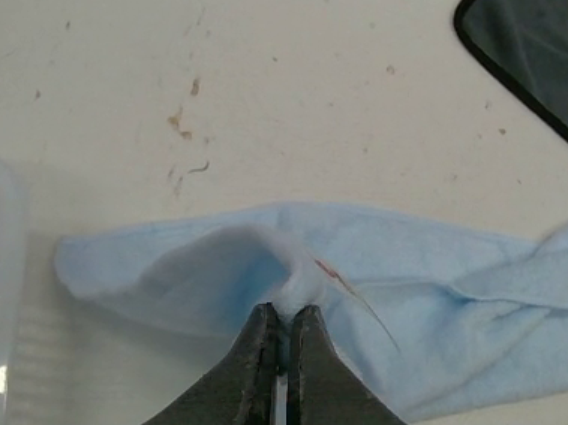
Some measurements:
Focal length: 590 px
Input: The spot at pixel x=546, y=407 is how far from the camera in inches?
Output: 15.6 inches
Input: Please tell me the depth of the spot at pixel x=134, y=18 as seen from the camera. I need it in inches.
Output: 17.7 inches
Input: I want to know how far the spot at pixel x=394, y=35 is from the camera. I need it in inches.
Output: 19.6 inches
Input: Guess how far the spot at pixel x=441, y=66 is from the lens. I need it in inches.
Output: 19.5 inches
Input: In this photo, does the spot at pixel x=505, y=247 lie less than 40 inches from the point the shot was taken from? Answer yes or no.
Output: yes
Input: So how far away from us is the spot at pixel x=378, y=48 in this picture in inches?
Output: 19.2 inches
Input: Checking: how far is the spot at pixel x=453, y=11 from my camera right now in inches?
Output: 20.6 inches
